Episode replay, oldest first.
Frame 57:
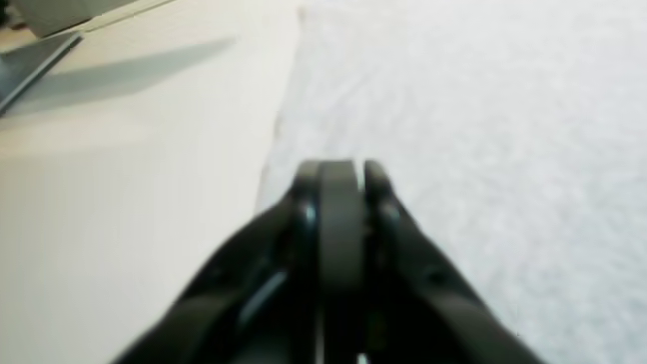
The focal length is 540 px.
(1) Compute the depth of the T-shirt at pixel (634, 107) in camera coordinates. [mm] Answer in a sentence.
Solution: The estimated depth of the T-shirt at pixel (634, 107) from the camera is 268 millimeters.
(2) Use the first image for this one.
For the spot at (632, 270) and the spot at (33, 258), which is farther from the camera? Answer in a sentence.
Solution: Ranking the spot at (632, 270) and the spot at (33, 258) by depth, the farther comes out as the spot at (33, 258).
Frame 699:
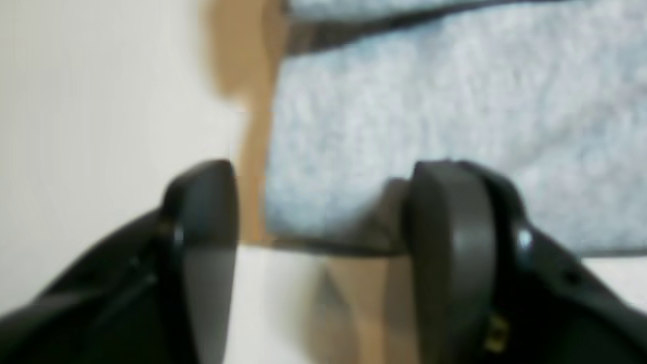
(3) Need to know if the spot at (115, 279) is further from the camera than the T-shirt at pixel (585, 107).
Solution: no
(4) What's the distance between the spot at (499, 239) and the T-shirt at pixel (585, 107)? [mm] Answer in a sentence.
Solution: The actual distance between the spot at (499, 239) and the T-shirt at pixel (585, 107) is close to 48 millimeters.
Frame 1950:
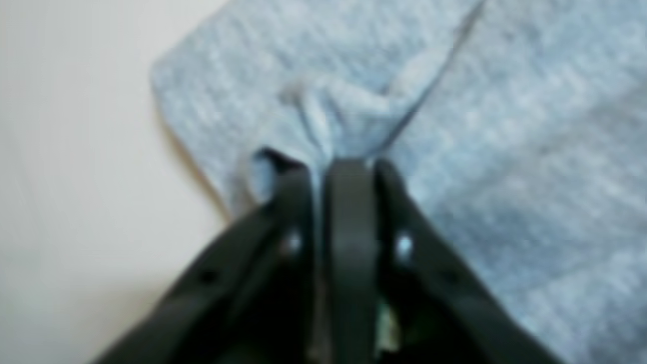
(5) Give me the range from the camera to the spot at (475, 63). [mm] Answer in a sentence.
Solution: The depth of the spot at (475, 63) is 136 millimeters.
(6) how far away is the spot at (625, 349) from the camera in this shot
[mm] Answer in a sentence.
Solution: The spot at (625, 349) lies at roughly 131 millimeters from the camera.
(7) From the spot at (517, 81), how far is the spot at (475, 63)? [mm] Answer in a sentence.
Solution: Taking depth into account, the spot at (517, 81) and the spot at (475, 63) are 11 millimeters apart.
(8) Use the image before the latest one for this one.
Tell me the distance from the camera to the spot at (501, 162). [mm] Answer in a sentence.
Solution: The camera sees the spot at (501, 162) at a depth of 118 millimeters.
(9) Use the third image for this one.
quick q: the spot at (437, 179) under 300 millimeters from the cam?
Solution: yes
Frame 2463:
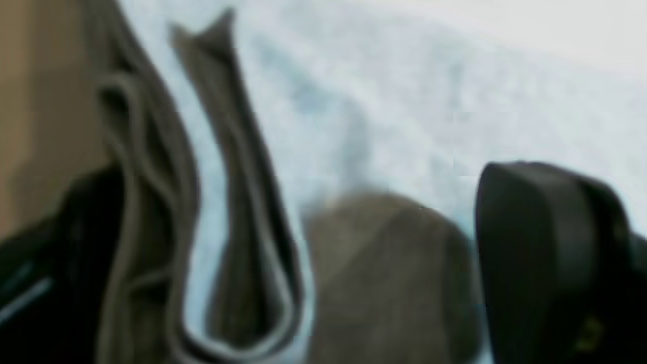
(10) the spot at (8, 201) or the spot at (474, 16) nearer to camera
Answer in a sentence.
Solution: The nearer to the camera, of the spot at (8, 201) and the spot at (474, 16), is the spot at (8, 201).
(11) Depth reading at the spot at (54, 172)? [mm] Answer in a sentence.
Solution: The range from the camera to the spot at (54, 172) is 115 millimeters.
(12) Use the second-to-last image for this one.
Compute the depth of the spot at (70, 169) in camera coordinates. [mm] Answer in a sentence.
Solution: Relative to the camera, the spot at (70, 169) sits at a depth of 195 millimeters.
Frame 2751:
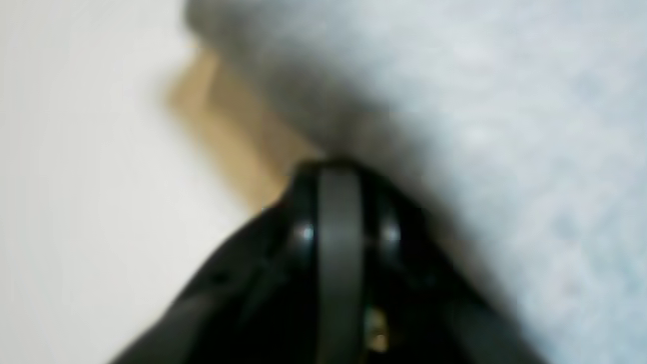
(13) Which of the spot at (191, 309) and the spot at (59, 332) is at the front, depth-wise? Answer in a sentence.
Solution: Out of the spot at (191, 309) and the spot at (59, 332), closest to the camera is the spot at (191, 309).
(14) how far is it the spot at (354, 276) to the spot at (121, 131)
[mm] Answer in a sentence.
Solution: The segment joining the spot at (354, 276) and the spot at (121, 131) has a length of 66 millimeters.
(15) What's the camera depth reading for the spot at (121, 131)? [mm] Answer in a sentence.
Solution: The spot at (121, 131) sits 125 millimeters from the camera.
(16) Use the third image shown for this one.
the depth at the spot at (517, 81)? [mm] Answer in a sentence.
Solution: Along the camera's viewing axis, the spot at (517, 81) is 134 millimeters out.
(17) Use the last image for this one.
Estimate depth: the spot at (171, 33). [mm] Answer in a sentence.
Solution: The camera depth at the spot at (171, 33) is 126 millimeters.
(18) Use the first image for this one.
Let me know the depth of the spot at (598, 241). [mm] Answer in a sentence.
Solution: The range from the camera to the spot at (598, 241) is 216 millimeters.
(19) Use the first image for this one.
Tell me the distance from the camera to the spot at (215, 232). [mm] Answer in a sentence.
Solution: The spot at (215, 232) appears at a camera distance of 326 millimeters.
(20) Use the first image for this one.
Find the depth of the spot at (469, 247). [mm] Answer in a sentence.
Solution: As far as I can tell, the spot at (469, 247) is 238 millimeters from the camera.
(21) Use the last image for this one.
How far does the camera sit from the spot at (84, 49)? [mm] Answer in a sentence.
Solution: The camera is separated from the spot at (84, 49) by 130 millimeters.
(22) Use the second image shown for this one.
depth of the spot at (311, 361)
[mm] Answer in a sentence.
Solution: The range from the camera to the spot at (311, 361) is 126 millimeters.
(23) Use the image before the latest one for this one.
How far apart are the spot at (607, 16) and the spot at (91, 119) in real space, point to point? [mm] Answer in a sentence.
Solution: Taking depth into account, the spot at (607, 16) and the spot at (91, 119) are 196 millimeters apart.
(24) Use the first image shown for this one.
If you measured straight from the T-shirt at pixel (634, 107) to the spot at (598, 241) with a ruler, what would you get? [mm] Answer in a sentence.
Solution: Measured point to point, the T-shirt at pixel (634, 107) and the spot at (598, 241) are 91 millimeters apart.
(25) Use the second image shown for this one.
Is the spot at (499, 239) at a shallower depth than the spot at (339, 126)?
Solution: yes
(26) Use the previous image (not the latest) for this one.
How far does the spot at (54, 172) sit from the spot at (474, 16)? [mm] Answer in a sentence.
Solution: The vector from the spot at (474, 16) to the spot at (54, 172) has a length of 137 millimeters.
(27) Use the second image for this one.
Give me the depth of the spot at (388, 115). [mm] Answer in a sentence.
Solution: In camera coordinates, the spot at (388, 115) has a depth of 125 millimeters.
